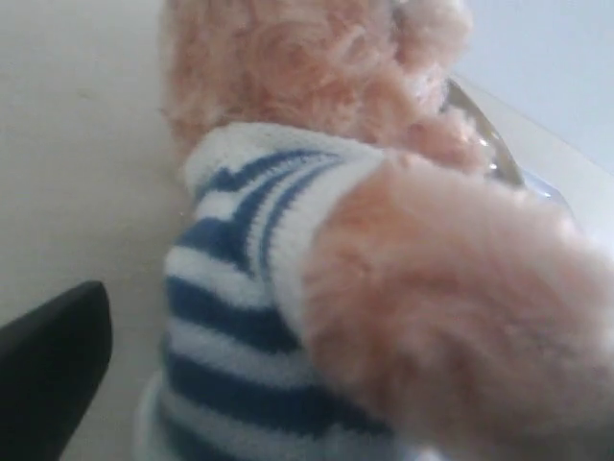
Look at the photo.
Distance from camera: which is greater, pixel [34, 132] or pixel [496, 80]?
Pixel [496, 80]
Depth of pixel [573, 16] from the viewer in m? No need to be exact.
0.58 m
Can you tell me which is farther away, pixel [107, 160] or pixel [551, 94]?
Pixel [551, 94]
Is pixel [141, 154] nearer than 0.5 m to the camera or not? Write 1 for yes and 0 for no.
1
Q: distance between pixel [34, 132] and pixel [141, 154] in m? No need to be exact.
0.04 m
Looking at this photo, what's the depth of pixel [549, 143] in m? No need to be exact.
0.76 m
how far away is pixel [573, 16] from pixel [549, 143]
In m, please. No need to be exact.
0.23 m
